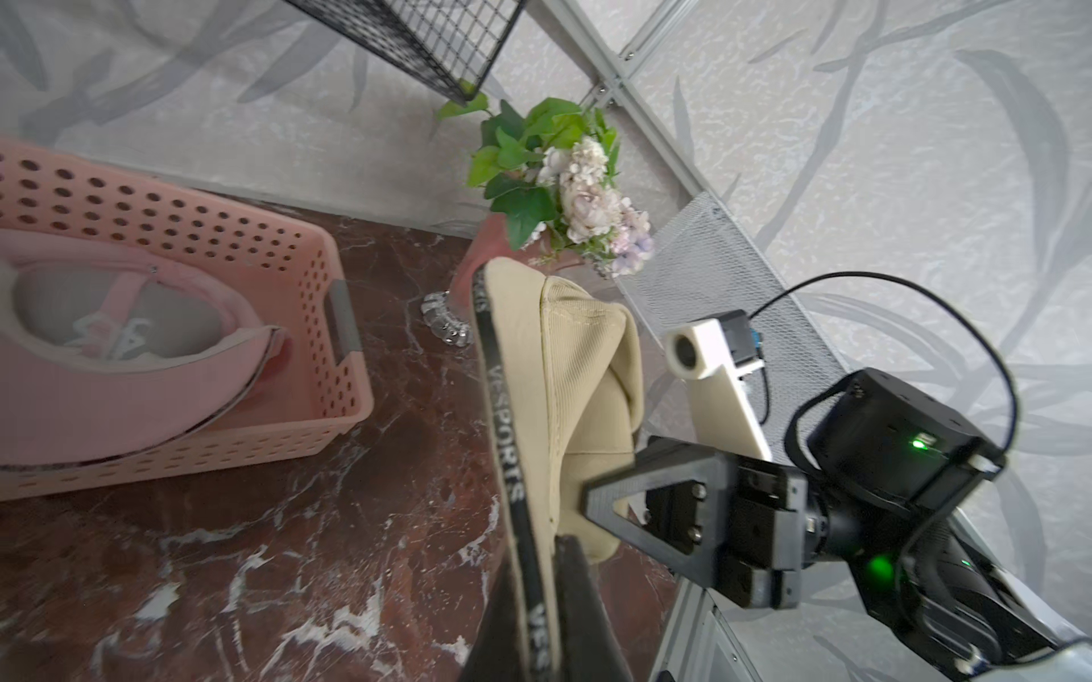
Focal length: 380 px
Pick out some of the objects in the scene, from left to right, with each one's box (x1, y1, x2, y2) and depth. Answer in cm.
pink plastic basket: [0, 138, 373, 499]; 41.5 cm
pink flower vase: [421, 213, 581, 347]; 56.0 cm

